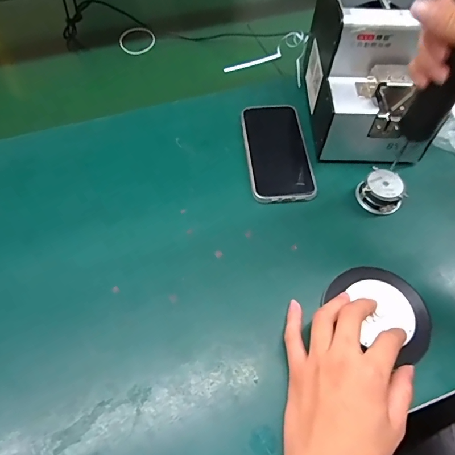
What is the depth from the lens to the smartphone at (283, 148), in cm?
47.4
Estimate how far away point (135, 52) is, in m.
0.618
